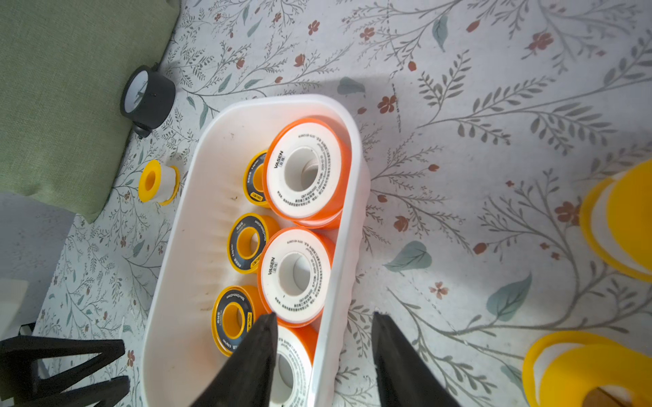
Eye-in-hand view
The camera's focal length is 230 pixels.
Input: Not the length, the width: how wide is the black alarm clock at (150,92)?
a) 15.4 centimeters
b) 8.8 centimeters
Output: b
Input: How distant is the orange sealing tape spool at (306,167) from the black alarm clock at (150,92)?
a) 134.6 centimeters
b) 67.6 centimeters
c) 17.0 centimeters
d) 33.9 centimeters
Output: d
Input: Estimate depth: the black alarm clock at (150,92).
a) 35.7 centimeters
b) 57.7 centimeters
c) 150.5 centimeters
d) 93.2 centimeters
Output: a
